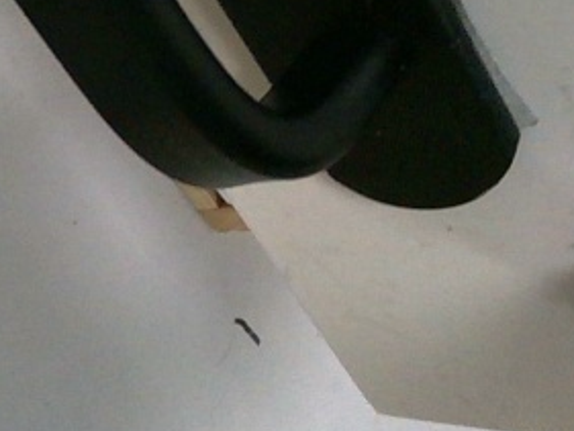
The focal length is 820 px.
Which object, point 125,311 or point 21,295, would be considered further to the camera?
point 125,311

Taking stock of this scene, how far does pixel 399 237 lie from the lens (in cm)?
12.6

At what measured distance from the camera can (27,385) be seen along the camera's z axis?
237mm

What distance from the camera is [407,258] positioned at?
128mm

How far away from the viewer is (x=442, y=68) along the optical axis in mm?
97

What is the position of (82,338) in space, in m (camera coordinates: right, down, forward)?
(-0.064, 0.038, 0.252)

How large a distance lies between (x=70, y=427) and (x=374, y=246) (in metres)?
0.153

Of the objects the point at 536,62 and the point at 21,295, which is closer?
the point at 536,62

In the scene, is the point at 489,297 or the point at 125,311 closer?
the point at 489,297

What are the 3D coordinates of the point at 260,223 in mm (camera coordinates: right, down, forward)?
(-5, 1, 140)

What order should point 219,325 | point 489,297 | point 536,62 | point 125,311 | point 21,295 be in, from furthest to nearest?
point 219,325
point 125,311
point 21,295
point 489,297
point 536,62

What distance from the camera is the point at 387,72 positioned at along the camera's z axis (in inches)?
3.73

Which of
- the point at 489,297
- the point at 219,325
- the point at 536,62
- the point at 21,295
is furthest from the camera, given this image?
the point at 219,325

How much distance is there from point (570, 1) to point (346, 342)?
0.081 metres

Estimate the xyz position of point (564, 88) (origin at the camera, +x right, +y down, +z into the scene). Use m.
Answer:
(0.032, -0.015, 0.097)

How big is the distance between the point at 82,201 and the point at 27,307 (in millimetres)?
38

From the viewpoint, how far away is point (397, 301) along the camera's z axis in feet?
0.453

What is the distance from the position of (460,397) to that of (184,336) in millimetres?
151

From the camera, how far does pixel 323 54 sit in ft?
0.308

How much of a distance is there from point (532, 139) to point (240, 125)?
0.139ft

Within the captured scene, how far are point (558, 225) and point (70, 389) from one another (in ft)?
0.581

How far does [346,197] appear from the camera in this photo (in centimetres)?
12.3

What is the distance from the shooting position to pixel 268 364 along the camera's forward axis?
12.38 inches
